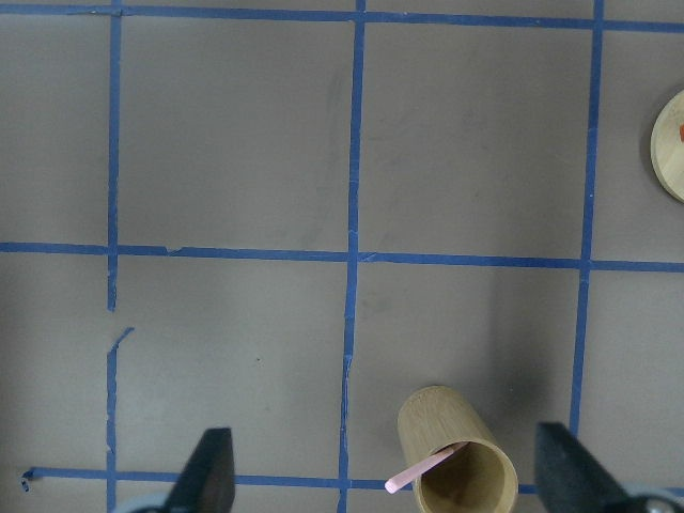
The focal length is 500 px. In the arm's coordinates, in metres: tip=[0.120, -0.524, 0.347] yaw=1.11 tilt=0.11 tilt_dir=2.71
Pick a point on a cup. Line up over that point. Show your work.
Cup: at (476, 481)
Spot straight below the gripper: (358, 313)
Offset right in the image: about 0.102 m
Offset up in the image: about -0.148 m
Image right, in the arm's axes = (cos(yaw), sin(yaw)) = (cos(1.11), sin(1.11)) = (0.445, 0.896)
Image up, in the arm's axes = (-sin(yaw), cos(yaw)) = (-0.896, 0.445)
Move = offset right * image right + offset up * image up = 0.102 * (0.445, 0.896) + (-0.148) * (-0.896, 0.445) = (0.178, 0.026) m
Target = tip + move = (0.120, -0.524) + (0.178, 0.026) = (0.298, -0.498) m
Length of the move = sqrt(0.178^2 + 0.026^2) = 0.180 m
Lined up before the move (within 0.02 m)? 0.180 >= 0.02, so no
